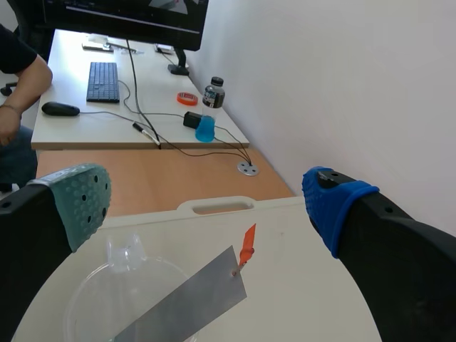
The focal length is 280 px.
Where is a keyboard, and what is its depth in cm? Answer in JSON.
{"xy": [103, 80], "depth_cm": 112.7}
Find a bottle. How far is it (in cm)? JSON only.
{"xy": [208, 107], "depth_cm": 91.1}
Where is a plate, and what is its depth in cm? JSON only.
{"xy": [117, 299], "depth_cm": 27.6}
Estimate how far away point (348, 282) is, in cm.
37.1
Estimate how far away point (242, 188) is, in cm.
83.0
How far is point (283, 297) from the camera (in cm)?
33.1
